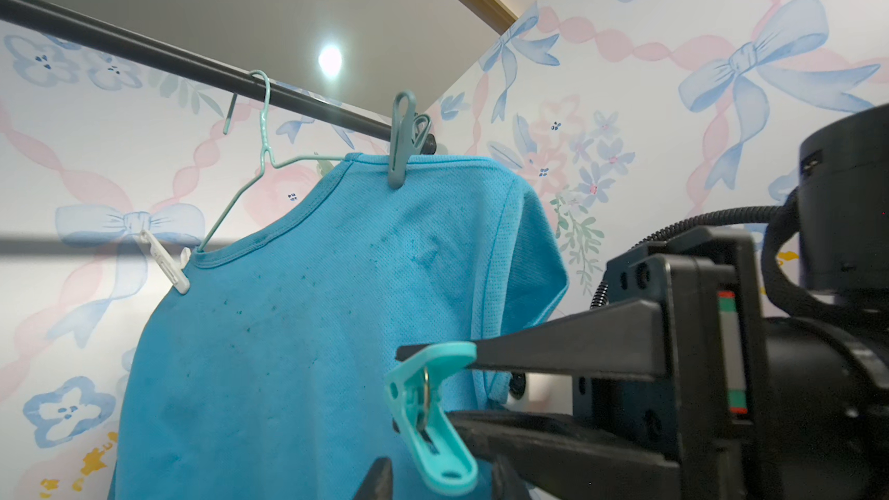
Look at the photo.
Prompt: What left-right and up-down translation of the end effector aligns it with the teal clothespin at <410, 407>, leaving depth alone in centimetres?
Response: Shift it 0.9 centimetres left and 1.1 centimetres up.

